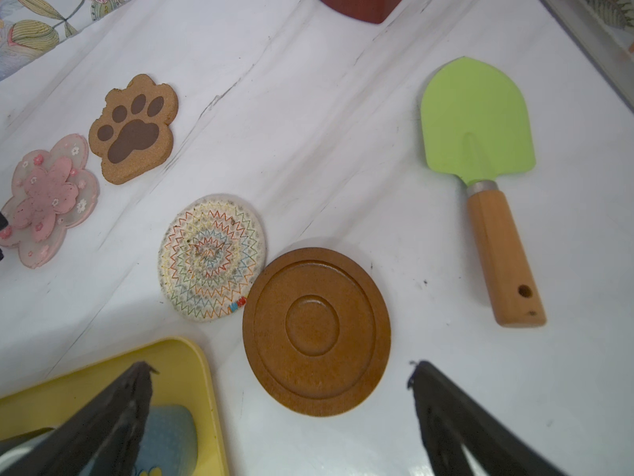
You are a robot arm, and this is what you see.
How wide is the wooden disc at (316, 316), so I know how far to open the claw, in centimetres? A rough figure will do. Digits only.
11
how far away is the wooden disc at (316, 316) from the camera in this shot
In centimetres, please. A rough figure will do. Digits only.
20
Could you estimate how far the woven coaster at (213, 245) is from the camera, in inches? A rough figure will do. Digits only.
9
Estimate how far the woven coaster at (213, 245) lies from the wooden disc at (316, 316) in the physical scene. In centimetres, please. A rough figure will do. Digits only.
11
